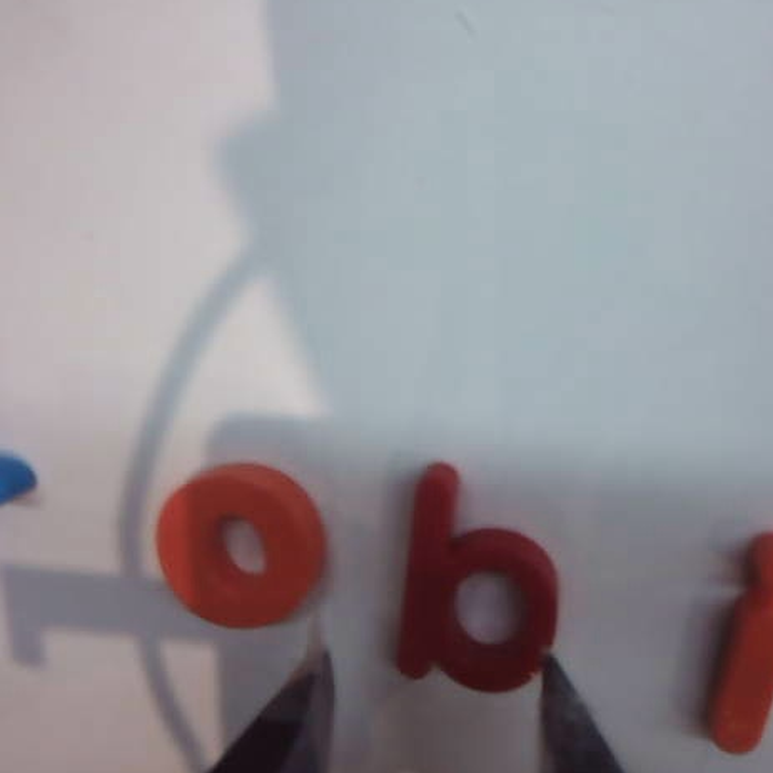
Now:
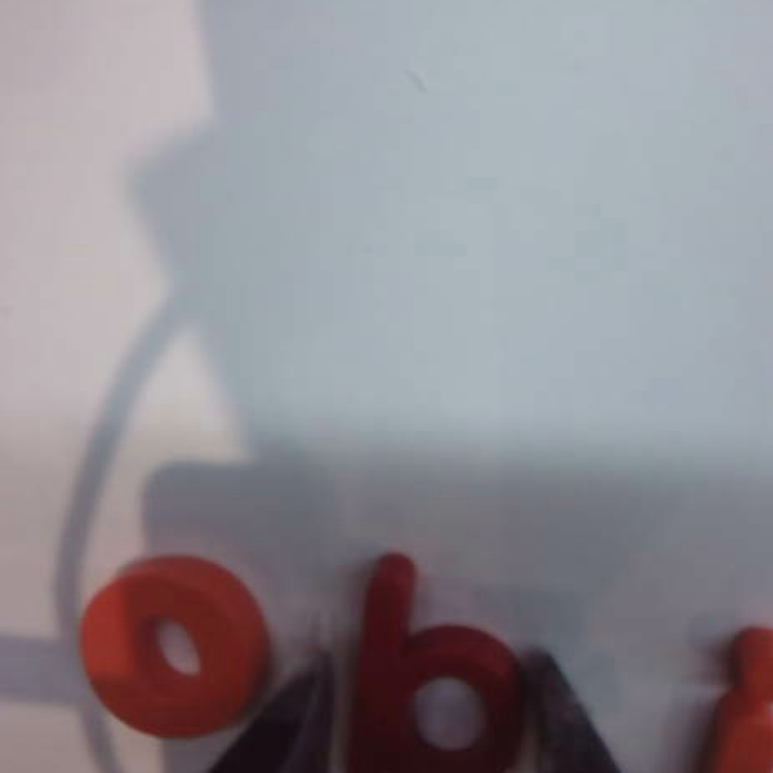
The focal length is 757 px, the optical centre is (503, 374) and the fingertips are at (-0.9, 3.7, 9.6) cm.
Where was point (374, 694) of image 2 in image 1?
[421, 588]
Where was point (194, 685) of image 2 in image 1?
[259, 580]
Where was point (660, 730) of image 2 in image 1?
[682, 624]
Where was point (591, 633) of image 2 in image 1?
[619, 537]
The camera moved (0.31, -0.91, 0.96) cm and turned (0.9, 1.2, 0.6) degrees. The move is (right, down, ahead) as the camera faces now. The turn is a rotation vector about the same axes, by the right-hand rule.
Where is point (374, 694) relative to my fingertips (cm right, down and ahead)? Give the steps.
Same point in image 1: (421, 588)
Lens distortion: small
With the camera's turn undone = (421, 588) rotated by (-0.9, -1.2, -0.6) degrees = (407, 602)
Disparity in y = 602 - 694 = -92 px
Pixels from centre = 602 - 374 = 228 px
Depth = (focal length * move down - pixels from centre * move ahead) / disparity = (757 * (-0.91) - 228 * 0.96) / (-92) = (-688.87 - 218.88) / (-92) = -907.75 / (-92) = 9.9 cm
Right of the camera = (x - centre x) * depth / focal length = (374 - 503) * 9.9 / 757 = -1.7 cm
Down from the camera = (y - centre y) * depth / focal length = (694 - 374) * 9.9 / 757 = 4.2 cm
Offset = (right, down, depth) - fingertips = (-1.7, 4.2, 9.9) - (-0.9, 3.7, 9.6) = (-0.8, 0.5, 0.3) cm
Between the fingers? yes
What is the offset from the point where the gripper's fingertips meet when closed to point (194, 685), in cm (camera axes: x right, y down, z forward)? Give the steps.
Same point in image 1: (259, 580)
Lens distortion: small
With the camera's turn undone = (259, 580) rotated by (-0.9, -1.2, -0.6) degrees = (243, 597)
Disparity in y = 597 - 685 = -88 px
Pixels from centre = 597 - 374 = 223 px
Depth = (focal length * move down - pixels from centre * move ahead) / disparity = (757 * (-0.91) - 223 * 0.96) / (-88) = (-688.87 - 214.08) / (-88) = -902.95 / (-88) = 10.3 cm
Right of the camera = (x - centre x) * depth / focal length = (194 - 503) * 10.3 / 757 = -4.2 cm
Down from the camera = (y - centre y) * depth / focal length = (685 - 374) * 10.3 / 757 = 4.2 cm
Offset = (right, down, depth) - fingertips = (-4.2, 4.2, 10.3) - (-0.9, 3.7, 9.6) = (-3.3, 0.5, 0.7) cm
Between the fingers? maybe
